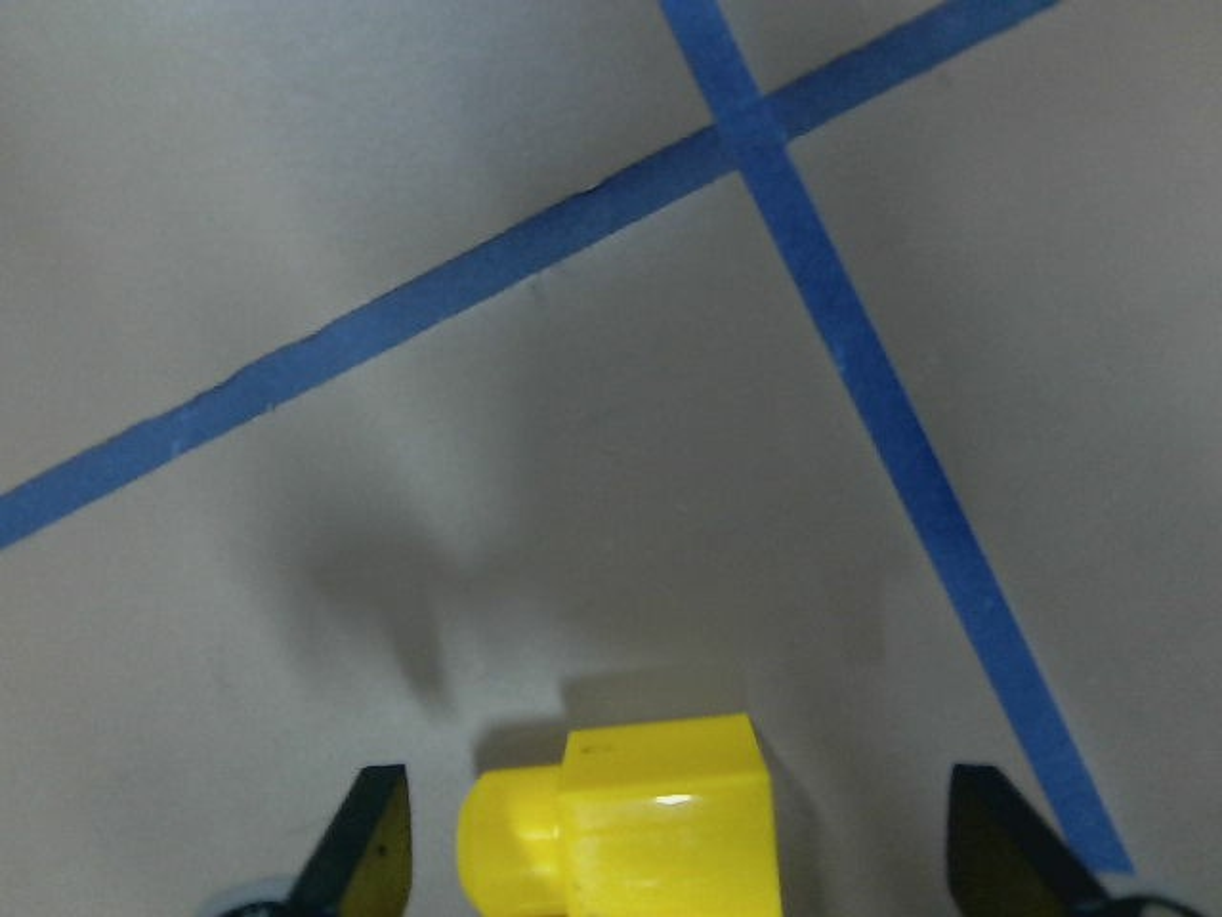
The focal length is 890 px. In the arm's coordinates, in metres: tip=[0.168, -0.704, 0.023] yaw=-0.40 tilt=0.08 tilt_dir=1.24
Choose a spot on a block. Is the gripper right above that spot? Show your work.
Block: pixel (623, 822)
Where the gripper would land: (684, 779)
Gap right in the picture ≈ -0.011 m
Gap up in the picture ≈ -0.006 m
Picture right, in the arm's axes = (cos(yaw), sin(yaw)) = (cos(-0.40), sin(-0.40)) = (0.921, -0.389)
Picture up, in the arm's axes = (-sin(yaw), cos(yaw)) = (0.389, 0.921)
Move = gap right × picture right + gap up × picture up = -0.011 × (0.921, -0.389) + (-0.006) × (0.389, 0.921) = (-0.012, -0.001) m
New position = tip + move = (0.168, -0.704) + (-0.012, -0.001) = (0.156, -0.705) m
Length of the move = √((-0.012)² + (-0.001)²) = 0.012 m
Lined up (within 0.02 m)? 0.012 < 0.02, so yes
